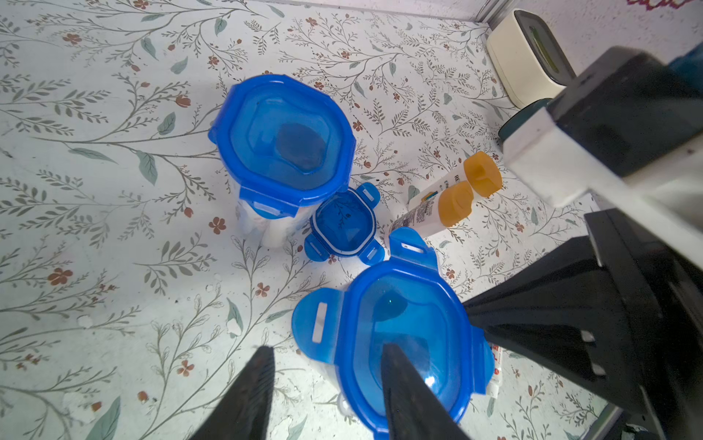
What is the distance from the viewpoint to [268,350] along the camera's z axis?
89mm

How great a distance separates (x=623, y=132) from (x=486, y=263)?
1.021ft

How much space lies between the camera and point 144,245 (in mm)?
231

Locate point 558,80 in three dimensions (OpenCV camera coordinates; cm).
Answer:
(43.8, -25.0, 47.8)

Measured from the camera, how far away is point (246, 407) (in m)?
0.064

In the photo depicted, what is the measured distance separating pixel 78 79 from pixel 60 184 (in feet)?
0.381

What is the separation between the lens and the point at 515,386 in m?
0.311

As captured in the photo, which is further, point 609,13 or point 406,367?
point 609,13

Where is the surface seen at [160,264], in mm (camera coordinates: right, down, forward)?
(-162, 41, 230)

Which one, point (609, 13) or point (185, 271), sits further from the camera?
point (609, 13)

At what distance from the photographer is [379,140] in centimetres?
36.2

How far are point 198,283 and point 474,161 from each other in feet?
0.965

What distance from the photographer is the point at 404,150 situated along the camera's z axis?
374 millimetres

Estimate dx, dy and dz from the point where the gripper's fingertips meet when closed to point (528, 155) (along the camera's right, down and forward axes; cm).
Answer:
(7.9, -7.4, 0.5)

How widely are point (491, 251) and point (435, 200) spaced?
0.637 ft

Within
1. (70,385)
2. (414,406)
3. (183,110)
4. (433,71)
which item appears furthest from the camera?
(433,71)

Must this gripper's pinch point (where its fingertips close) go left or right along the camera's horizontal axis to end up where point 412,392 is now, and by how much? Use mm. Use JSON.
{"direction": "right", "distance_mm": 21}

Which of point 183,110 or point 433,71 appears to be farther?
point 433,71

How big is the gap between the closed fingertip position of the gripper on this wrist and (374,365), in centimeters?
4.7

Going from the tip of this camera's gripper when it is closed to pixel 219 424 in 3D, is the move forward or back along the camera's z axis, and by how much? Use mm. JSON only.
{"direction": "back", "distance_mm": 36}

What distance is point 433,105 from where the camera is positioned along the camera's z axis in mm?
430

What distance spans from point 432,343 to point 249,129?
0.531 ft

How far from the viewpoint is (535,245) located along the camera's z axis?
39.9cm

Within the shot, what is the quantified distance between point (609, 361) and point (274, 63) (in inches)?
16.25

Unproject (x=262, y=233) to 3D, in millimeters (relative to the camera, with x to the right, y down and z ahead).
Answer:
(-76, 16, 262)

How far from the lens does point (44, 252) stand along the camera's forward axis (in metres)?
0.207

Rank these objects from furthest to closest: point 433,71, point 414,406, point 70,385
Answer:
point 433,71 > point 70,385 > point 414,406
